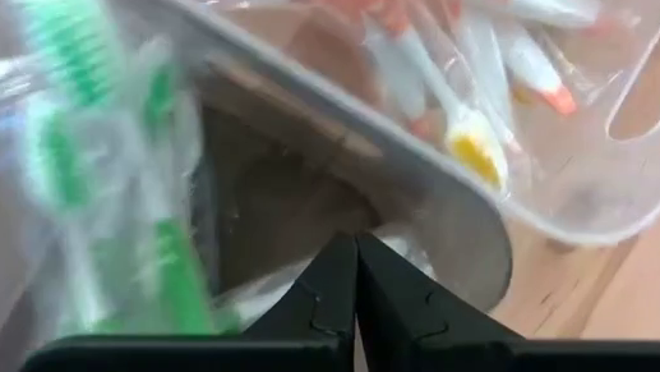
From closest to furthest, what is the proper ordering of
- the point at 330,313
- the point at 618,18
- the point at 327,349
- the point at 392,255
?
the point at 327,349
the point at 330,313
the point at 392,255
the point at 618,18

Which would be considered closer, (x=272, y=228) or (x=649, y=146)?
(x=272, y=228)

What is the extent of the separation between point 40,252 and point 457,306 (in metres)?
0.171

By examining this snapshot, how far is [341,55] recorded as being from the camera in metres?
0.180

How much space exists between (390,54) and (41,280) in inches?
6.86

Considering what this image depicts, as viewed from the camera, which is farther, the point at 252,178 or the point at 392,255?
the point at 252,178

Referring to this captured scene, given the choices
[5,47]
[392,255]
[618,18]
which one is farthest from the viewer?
[618,18]

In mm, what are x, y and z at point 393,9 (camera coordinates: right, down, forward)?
(27, -75, 177)

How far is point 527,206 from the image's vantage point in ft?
0.627

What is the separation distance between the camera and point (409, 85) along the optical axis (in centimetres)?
17.8

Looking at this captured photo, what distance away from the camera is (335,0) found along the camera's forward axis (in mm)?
177

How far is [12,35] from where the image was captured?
161 millimetres

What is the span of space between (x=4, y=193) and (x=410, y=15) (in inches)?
7.26

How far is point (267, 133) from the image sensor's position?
176 millimetres

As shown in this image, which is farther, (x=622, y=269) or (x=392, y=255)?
(x=622, y=269)

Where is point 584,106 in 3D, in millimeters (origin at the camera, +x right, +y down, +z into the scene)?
(117, -36, 193)

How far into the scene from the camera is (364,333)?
0.088 m

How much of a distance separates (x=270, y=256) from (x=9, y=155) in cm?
11.4

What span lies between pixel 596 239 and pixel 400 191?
99 millimetres

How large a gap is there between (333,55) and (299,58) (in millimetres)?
15

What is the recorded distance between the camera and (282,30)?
0.176 meters

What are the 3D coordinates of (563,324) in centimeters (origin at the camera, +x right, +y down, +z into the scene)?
(10.9, 6.5, 19.6)

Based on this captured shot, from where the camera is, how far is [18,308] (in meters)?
0.165
